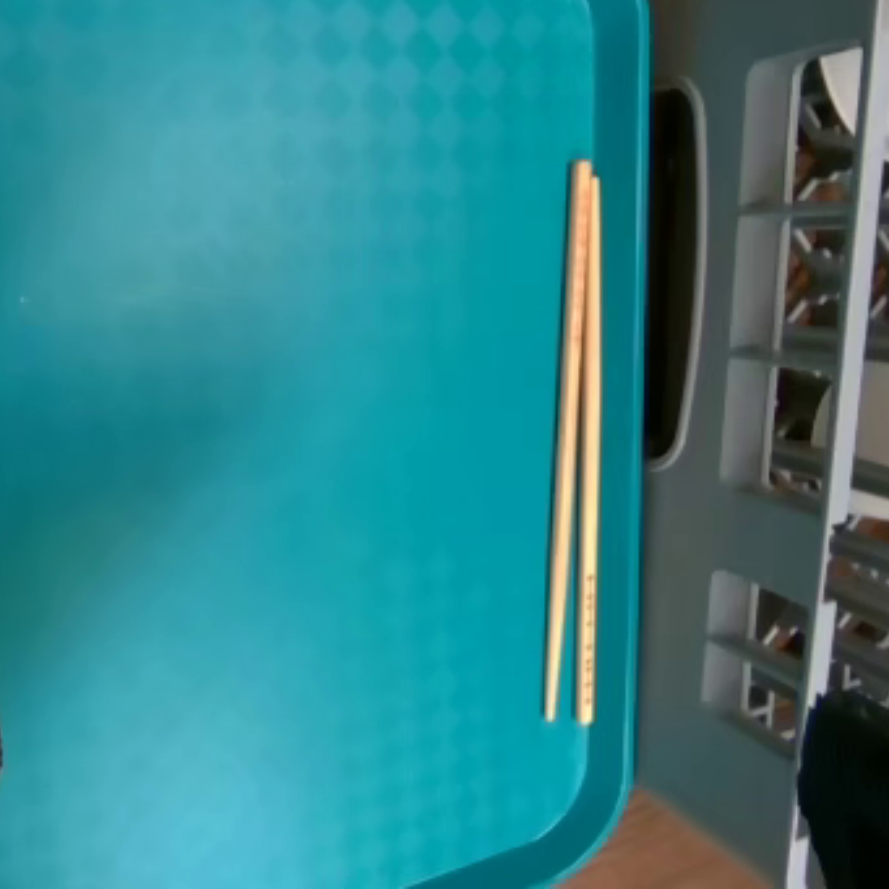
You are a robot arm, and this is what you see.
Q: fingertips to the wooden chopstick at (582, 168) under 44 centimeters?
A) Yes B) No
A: A
